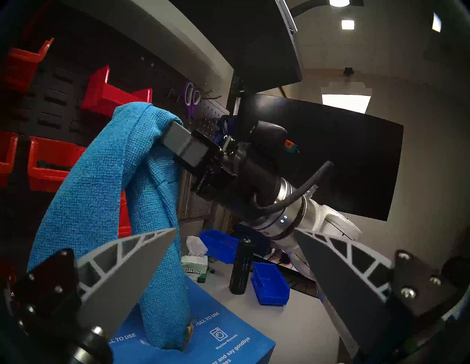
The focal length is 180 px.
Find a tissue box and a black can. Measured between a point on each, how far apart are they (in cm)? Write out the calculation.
Tissue box: pixel (195, 266), depth ≈ 66.2 cm
Black can: pixel (243, 257), depth ≈ 62.8 cm
Offset in the image plane ≈ 19.2 cm
Depth offset = 66.2 - 62.8 = 3.4 cm
Distance = sqrt(offset in the image plane^2 + depth offset^2) = sqrt(19.2^2 + 3.4^2) = 19.5 cm
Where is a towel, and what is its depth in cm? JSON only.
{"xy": [126, 157], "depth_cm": 14.3}
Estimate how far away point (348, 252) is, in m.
0.07
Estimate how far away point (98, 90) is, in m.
0.28
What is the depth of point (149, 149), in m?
0.16
